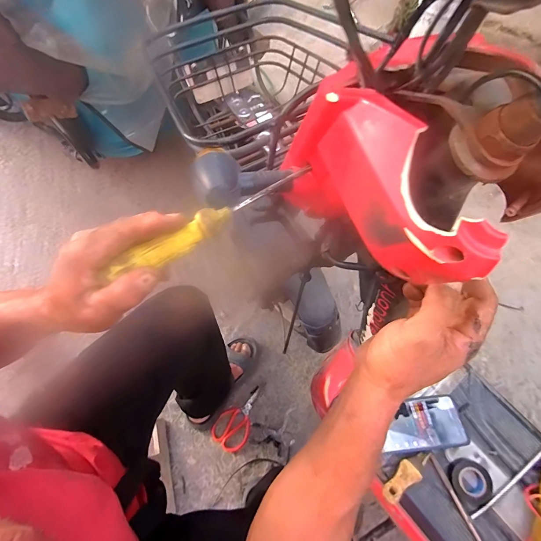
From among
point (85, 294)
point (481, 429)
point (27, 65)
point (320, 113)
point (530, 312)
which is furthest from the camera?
point (530, 312)

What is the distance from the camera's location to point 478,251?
0.148 metres

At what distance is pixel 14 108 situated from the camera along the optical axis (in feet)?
4.139

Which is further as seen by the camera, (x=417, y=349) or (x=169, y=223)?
(x=169, y=223)

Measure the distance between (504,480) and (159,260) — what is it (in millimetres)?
627

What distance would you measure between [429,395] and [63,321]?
1.840ft

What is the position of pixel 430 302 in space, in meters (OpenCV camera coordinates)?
(0.120, 0.024, 0.221)

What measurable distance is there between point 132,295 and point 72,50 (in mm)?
634

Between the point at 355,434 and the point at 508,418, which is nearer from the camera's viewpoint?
the point at 355,434

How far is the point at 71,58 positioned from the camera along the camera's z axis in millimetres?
581

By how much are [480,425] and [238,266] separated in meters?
0.771

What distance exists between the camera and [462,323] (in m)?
0.238

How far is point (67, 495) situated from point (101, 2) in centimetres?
75.7

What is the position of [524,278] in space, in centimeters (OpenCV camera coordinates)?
(84.1, 2.6, 97.6)

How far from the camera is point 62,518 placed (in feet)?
0.764

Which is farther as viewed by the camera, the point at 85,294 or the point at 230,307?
the point at 230,307

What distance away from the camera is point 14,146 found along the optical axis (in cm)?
147.7

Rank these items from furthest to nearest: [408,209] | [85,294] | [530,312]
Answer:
[530,312]
[85,294]
[408,209]

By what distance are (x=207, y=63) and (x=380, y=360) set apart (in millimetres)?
516

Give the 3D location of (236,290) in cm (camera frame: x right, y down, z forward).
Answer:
(-11.7, 6.8, 102.0)

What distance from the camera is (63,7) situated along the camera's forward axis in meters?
0.535

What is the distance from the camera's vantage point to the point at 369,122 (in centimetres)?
17.6

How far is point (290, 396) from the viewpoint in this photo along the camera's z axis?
887mm
